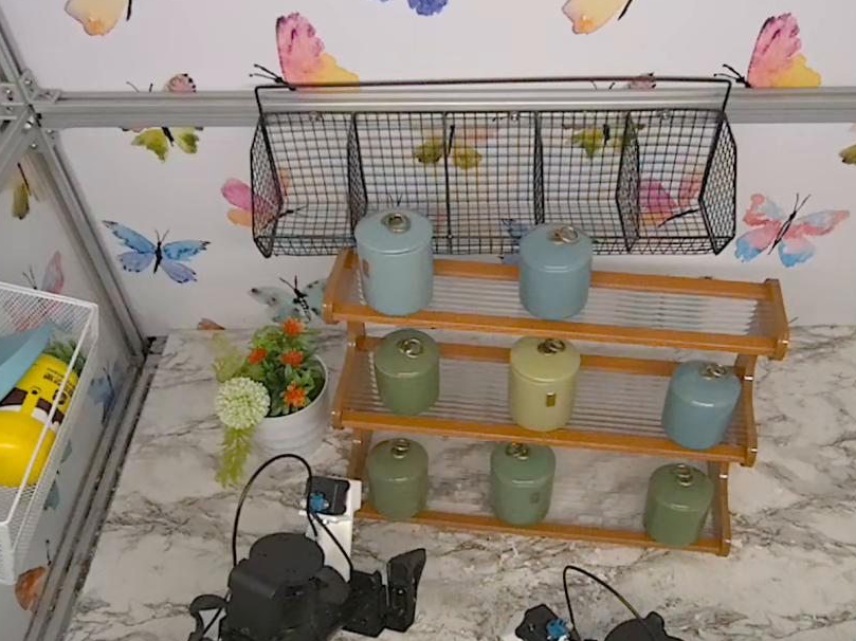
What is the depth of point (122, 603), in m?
0.964
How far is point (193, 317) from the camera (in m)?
1.240
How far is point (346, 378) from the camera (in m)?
0.959
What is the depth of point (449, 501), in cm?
105.4
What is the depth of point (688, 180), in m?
1.007
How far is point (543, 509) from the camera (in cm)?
101.1
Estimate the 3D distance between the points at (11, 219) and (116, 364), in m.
0.309
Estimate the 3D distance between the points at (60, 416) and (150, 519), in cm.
32.0
